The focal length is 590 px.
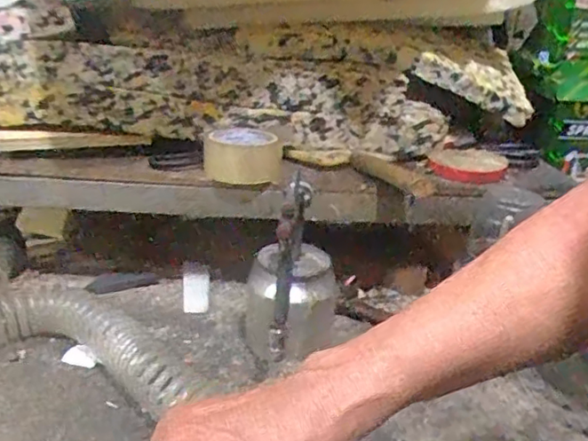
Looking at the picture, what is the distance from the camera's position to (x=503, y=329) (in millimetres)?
328

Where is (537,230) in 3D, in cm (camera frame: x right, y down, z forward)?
(14.6, 0.6, 35.3)

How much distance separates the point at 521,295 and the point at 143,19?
28.41 inches

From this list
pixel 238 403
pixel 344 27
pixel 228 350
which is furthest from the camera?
pixel 344 27

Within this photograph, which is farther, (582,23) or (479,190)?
(582,23)

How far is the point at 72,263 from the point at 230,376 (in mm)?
349

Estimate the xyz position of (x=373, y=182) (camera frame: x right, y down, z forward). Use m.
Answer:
(0.103, -0.049, 0.761)

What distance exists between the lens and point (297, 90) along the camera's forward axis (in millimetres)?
796

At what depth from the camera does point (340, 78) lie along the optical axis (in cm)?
80.7

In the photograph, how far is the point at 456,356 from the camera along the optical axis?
0.320 m

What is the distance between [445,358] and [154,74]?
0.596 meters

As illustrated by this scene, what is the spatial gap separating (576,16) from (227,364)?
79.0 cm

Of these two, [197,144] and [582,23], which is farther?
[582,23]

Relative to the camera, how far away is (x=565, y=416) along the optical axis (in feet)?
2.110

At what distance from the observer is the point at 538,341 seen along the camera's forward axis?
1.093 ft

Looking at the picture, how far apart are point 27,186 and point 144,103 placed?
181 mm

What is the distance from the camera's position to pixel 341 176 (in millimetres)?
766

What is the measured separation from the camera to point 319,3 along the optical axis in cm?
85.8

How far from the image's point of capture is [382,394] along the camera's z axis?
0.304 m

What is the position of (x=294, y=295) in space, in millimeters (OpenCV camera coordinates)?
(0, 84, 654)

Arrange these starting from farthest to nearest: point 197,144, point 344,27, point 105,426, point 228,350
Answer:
point 344,27
point 197,144
point 228,350
point 105,426

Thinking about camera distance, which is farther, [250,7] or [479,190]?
[250,7]

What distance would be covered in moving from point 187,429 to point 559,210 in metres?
0.245
